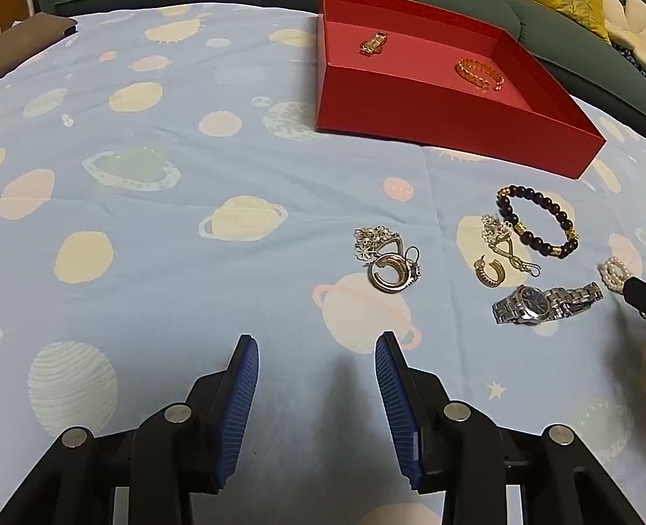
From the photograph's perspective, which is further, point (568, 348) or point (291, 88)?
point (291, 88)

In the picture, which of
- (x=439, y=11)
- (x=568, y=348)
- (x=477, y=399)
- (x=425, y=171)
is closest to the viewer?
(x=477, y=399)

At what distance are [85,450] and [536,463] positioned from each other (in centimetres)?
10.4

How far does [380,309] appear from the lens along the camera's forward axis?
16.5 cm

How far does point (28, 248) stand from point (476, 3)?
105.8 centimetres

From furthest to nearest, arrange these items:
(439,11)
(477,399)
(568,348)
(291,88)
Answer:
1. (439,11)
2. (291,88)
3. (568,348)
4. (477,399)

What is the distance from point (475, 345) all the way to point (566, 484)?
11.4cm

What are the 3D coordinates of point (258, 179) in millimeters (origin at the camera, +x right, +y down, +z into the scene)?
(-37, -48, 200)

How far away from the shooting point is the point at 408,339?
15.9 cm

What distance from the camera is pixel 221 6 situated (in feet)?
1.170

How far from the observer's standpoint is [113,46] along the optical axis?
0.283 metres

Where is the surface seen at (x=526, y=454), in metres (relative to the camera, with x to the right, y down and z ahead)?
(0.049, 0.046, 0.067)

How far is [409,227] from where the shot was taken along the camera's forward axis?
0.196m

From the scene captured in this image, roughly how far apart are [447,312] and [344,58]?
0.846ft

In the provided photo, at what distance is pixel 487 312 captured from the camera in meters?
0.173

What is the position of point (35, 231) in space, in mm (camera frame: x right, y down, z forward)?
(-166, -17, 158)

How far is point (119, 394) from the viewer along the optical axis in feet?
0.410

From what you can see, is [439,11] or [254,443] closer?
[254,443]

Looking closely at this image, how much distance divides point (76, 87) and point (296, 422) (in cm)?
32.3

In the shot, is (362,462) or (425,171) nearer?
(362,462)

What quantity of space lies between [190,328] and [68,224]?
0.100m

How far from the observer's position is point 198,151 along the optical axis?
20.7 cm

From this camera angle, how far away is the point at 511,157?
9.59 inches
